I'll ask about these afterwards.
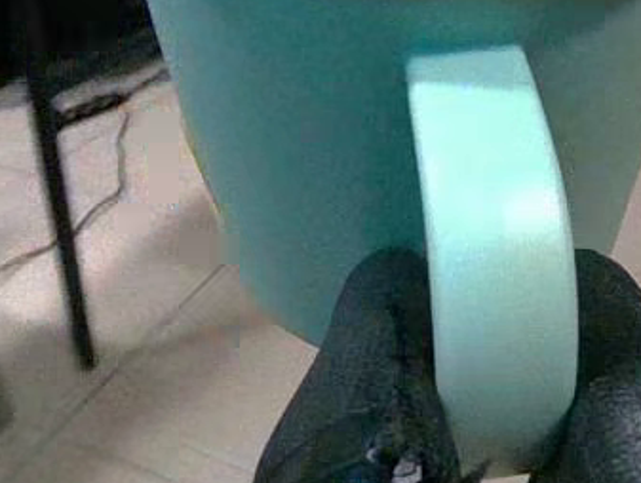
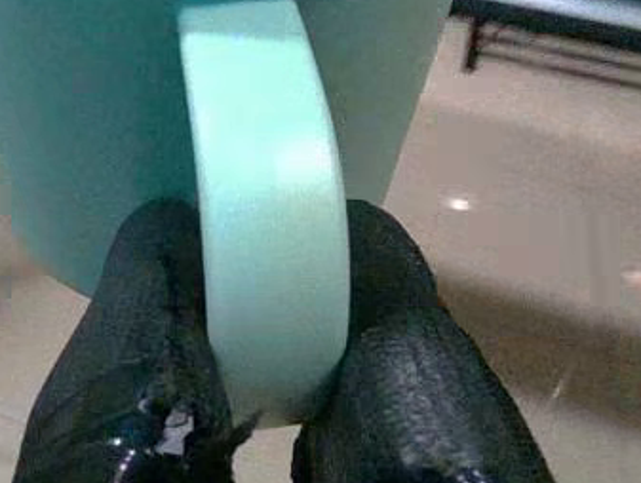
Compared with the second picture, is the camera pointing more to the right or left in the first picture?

left

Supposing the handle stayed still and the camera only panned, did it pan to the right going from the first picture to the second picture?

yes

